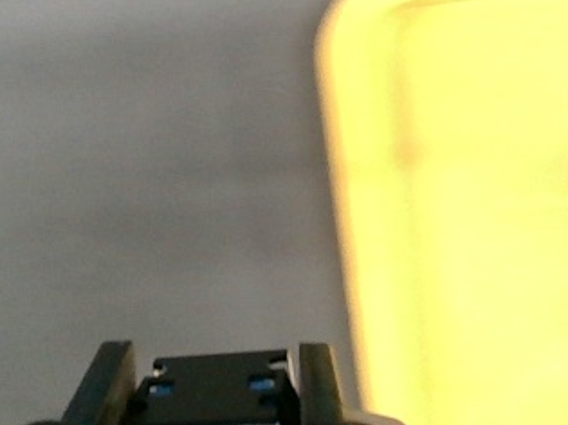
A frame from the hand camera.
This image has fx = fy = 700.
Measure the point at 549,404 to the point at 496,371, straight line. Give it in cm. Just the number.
3.4
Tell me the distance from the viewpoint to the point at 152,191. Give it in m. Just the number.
0.349
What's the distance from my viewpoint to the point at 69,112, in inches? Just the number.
13.1
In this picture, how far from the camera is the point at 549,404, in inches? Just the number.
14.9
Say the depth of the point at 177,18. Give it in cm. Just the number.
30.5
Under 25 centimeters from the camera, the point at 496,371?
No
